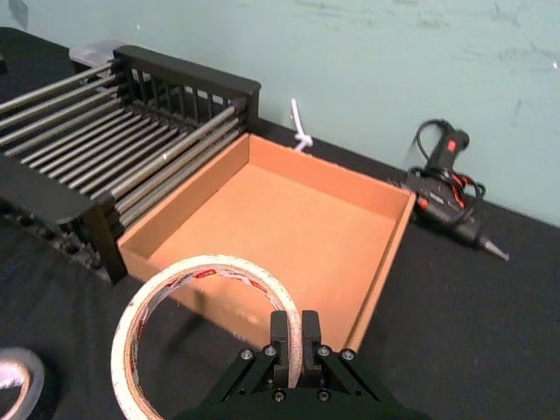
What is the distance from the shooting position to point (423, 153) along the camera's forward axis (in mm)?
412

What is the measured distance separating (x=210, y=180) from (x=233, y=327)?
0.16m

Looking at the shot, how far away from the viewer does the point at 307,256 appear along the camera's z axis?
1.061 ft

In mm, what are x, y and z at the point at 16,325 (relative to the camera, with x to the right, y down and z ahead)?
(-202, 84, 259)

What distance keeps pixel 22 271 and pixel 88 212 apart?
0.12 metres

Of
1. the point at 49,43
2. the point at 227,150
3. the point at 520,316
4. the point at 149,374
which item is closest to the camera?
the point at 149,374

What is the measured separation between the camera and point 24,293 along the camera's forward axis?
0.28 metres

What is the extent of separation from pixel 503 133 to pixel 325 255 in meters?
0.23

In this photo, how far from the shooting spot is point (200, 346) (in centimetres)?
25.7

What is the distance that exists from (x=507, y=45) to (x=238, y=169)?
0.29m

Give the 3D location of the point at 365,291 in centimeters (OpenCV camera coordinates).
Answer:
(7.2, 6.7, 30.0)

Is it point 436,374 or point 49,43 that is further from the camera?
point 49,43

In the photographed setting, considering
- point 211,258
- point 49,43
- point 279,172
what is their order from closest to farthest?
point 211,258 < point 279,172 < point 49,43

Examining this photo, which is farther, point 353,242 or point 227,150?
point 227,150

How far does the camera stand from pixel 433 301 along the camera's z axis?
298 mm

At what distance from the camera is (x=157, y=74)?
42.6 cm

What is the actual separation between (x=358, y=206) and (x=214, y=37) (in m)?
0.32

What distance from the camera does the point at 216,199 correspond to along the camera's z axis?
1.218 ft

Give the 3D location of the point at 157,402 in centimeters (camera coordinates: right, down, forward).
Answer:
(-8.3, 12.5, 22.7)

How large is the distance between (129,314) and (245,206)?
0.670 ft

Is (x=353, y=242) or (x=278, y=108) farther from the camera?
(x=278, y=108)

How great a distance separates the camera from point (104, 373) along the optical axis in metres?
0.24

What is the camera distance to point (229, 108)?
14.27 inches
